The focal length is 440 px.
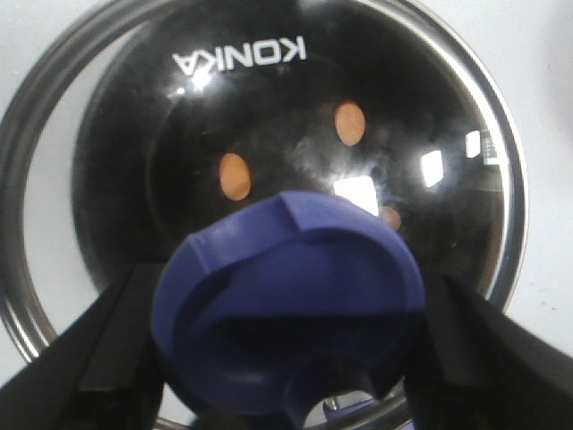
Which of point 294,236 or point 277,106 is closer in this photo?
point 294,236

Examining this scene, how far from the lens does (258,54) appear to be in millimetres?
238

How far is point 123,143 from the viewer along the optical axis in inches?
9.50

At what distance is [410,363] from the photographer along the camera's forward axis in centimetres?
9.3

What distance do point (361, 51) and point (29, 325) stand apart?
21.0 centimetres

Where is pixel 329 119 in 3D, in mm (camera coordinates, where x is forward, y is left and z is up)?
(258, -25, 44)

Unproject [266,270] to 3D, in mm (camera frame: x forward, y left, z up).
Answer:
(82, 4, -14)

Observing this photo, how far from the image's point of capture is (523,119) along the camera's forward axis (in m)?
0.280

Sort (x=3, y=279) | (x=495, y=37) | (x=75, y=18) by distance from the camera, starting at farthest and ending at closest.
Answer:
1. (x=495, y=37)
2. (x=75, y=18)
3. (x=3, y=279)

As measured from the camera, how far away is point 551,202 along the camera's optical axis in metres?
0.289

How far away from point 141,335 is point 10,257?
0.509 feet

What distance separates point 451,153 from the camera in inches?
9.03

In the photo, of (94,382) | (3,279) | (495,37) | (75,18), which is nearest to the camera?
(94,382)

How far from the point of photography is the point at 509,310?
29.3 centimetres

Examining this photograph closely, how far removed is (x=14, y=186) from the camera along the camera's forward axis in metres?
0.202

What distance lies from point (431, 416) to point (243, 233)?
4.9 centimetres

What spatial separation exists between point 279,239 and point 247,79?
18.0cm

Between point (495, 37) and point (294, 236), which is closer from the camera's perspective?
point (294, 236)

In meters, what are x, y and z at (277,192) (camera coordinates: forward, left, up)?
(0.262, 0.006, 0.002)

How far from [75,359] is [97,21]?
0.173m

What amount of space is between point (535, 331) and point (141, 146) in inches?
10.99

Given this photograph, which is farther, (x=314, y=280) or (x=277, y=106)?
(x=277, y=106)

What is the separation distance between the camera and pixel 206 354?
8.5cm
